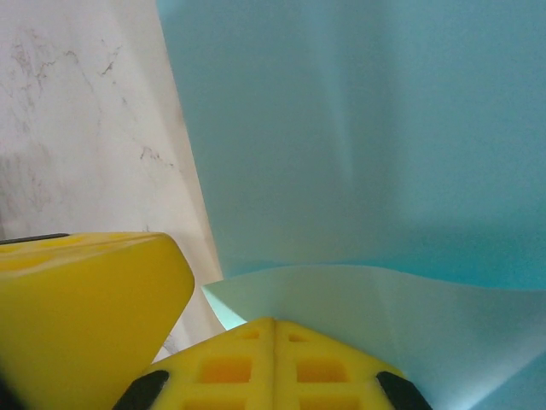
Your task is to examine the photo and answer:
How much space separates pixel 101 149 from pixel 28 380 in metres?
0.13

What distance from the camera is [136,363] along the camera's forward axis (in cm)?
6.4

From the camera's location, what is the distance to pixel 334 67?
6.5 centimetres

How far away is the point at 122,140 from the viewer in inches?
5.46

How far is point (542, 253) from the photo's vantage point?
0.05 meters

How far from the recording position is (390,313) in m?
0.06

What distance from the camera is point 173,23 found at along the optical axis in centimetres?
9.8

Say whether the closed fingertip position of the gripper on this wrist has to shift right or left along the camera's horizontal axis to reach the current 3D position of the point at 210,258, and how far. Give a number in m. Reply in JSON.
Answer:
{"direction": "left", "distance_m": 0.021}

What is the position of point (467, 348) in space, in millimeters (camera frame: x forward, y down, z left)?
(56, 23, -33)

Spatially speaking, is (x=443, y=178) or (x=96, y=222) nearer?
(x=443, y=178)

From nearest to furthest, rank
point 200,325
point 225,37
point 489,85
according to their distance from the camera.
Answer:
1. point 489,85
2. point 225,37
3. point 200,325

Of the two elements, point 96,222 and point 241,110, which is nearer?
point 241,110

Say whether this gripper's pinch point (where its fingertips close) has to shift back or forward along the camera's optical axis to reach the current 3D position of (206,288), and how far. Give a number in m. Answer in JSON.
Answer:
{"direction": "forward", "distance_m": 0.018}

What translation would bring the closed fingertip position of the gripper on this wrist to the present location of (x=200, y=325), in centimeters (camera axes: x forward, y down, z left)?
(3.3, 0.8, 2.8)

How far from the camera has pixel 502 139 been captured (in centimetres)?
4.9

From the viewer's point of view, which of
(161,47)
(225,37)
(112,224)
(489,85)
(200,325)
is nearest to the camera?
(489,85)

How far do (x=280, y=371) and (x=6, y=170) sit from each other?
1.363ft

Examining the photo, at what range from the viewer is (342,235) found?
0.237ft

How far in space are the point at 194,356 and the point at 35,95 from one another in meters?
0.23

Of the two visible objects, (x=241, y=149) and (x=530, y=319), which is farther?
(x=241, y=149)

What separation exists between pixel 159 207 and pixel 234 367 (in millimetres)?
75

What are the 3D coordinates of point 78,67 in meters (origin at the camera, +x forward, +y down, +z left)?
(0.155, -0.066, 0.090)

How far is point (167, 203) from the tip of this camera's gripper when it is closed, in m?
0.06

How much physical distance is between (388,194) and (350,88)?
0.02 m

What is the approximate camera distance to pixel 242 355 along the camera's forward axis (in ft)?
0.23

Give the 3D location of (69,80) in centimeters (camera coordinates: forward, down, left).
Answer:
(16.7, -6.4, 10.2)
